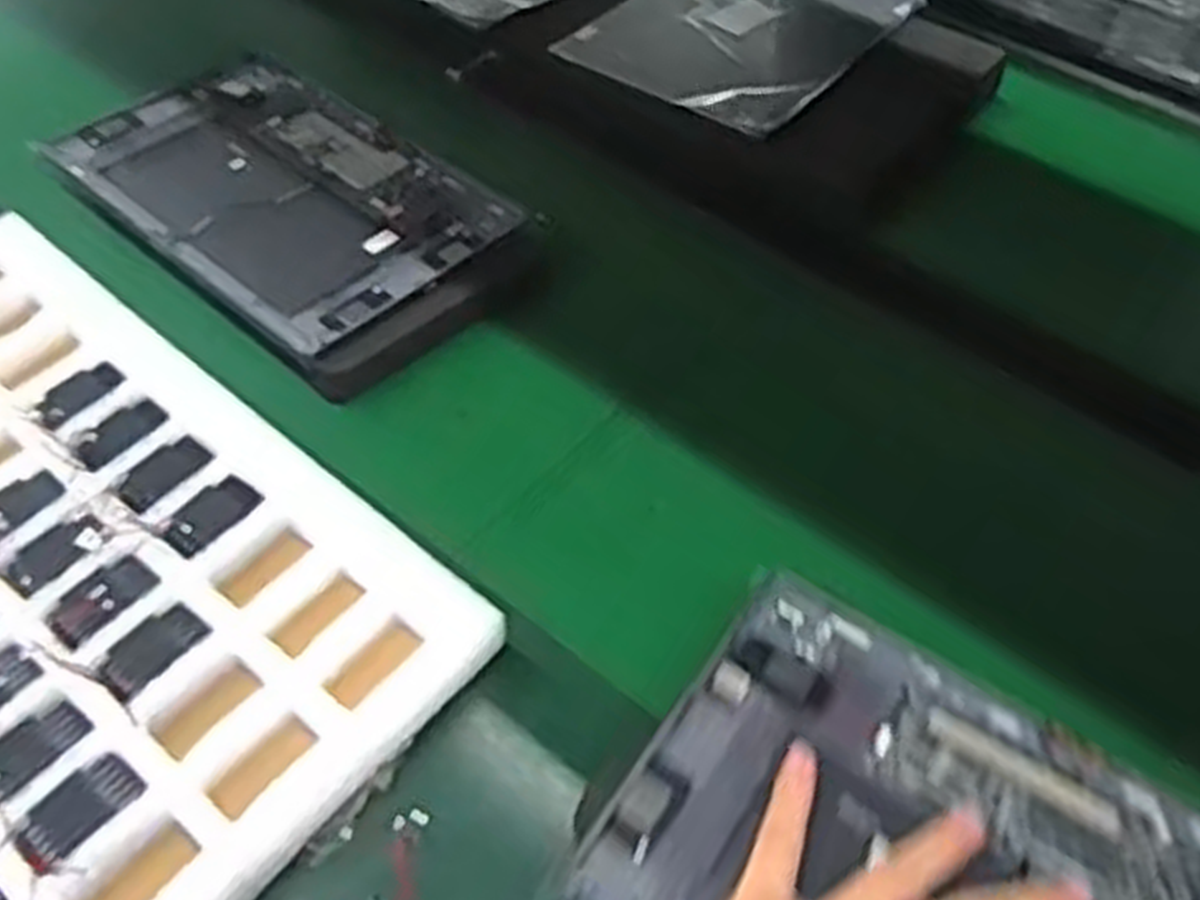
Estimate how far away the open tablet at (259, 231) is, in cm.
70.9
